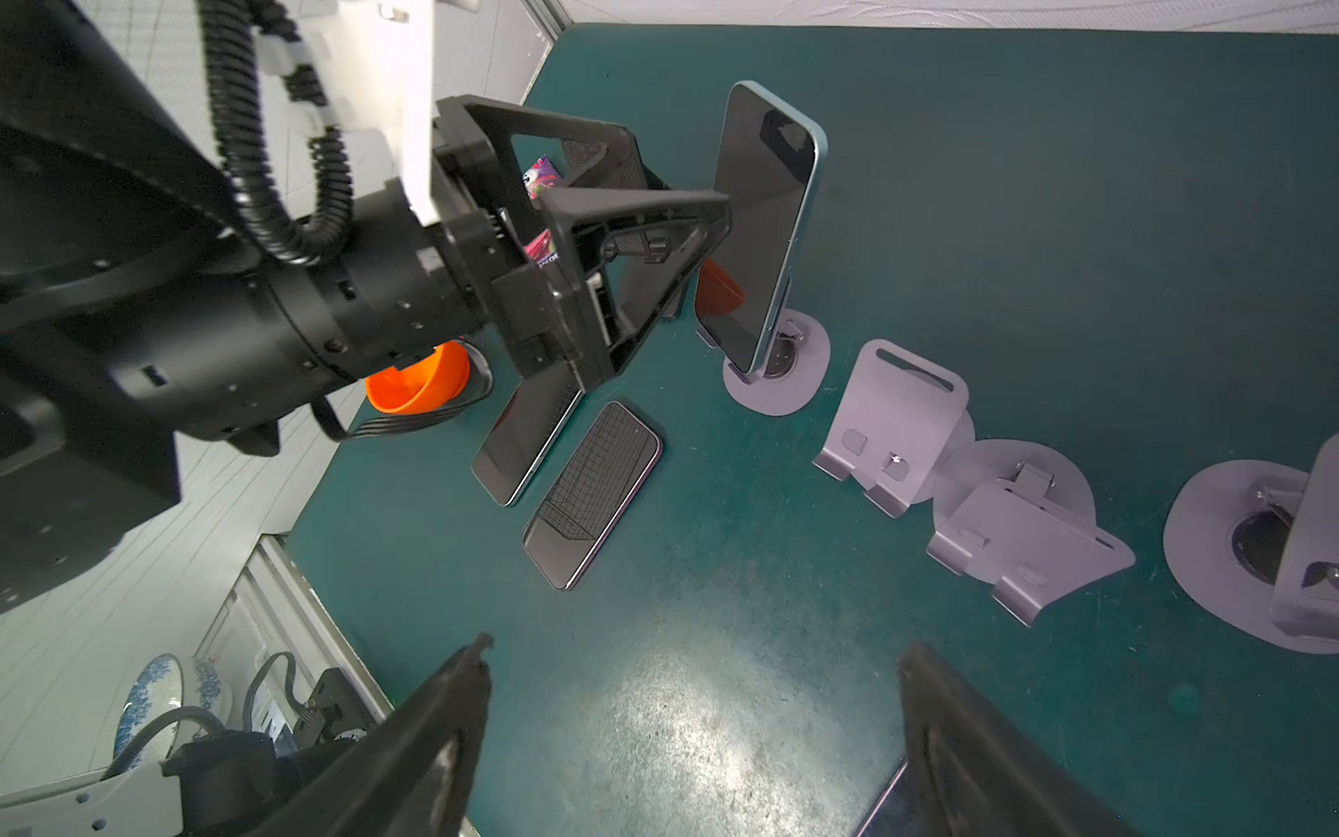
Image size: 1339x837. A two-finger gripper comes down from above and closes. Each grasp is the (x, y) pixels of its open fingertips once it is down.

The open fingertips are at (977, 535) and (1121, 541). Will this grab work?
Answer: No

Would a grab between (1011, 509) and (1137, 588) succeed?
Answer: No

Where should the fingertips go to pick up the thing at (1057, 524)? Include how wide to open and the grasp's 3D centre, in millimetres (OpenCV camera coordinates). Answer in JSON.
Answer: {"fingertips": [[950, 484], [1131, 587]], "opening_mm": 77, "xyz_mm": [158, 56, 220]}

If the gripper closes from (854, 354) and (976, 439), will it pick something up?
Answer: Yes

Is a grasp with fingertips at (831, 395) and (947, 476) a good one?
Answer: Yes

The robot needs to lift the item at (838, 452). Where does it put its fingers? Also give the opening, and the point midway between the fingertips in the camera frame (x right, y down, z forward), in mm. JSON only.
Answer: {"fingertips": [[838, 377], [960, 460]], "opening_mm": 78, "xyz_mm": [114, 6, 266]}

